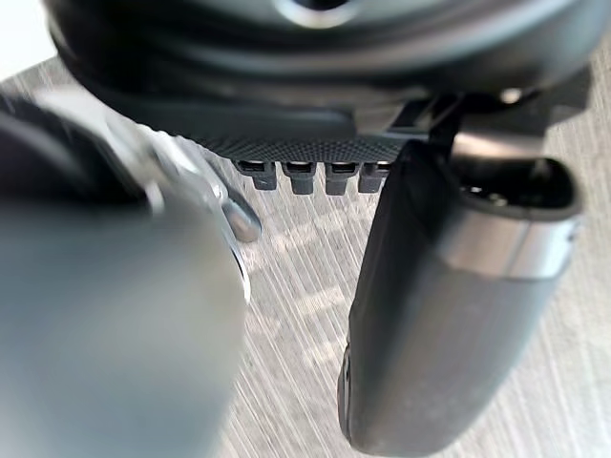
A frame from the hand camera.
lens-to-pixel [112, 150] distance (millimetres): 182
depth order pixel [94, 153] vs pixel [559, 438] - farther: pixel [559, 438]
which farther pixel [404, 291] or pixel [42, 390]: pixel [42, 390]
